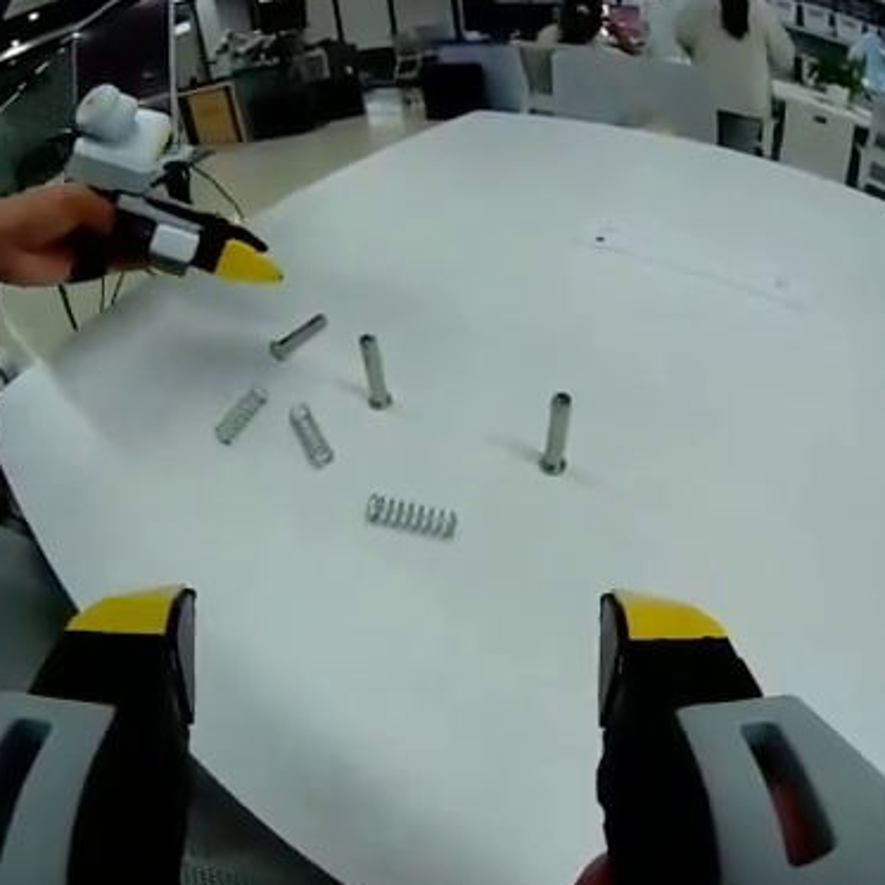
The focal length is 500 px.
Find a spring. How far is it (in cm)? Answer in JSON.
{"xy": [385, 511], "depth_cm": 29.2}
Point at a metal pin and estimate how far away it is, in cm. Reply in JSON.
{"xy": [312, 328], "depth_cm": 44.6}
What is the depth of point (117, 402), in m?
0.420
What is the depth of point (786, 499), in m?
0.241
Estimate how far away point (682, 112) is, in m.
0.989
